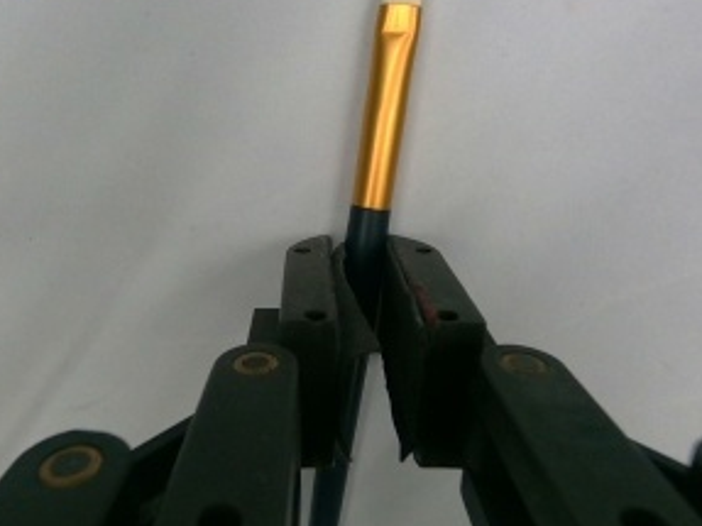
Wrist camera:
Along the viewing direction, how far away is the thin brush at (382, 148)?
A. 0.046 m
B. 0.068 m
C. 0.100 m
C. 0.100 m

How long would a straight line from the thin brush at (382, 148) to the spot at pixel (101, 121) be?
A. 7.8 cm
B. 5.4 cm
B. 5.4 cm

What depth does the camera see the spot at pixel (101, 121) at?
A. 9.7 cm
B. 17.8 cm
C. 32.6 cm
A. 9.7 cm

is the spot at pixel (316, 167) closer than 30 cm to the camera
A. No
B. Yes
B. Yes

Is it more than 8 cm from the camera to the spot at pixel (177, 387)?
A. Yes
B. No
A. Yes

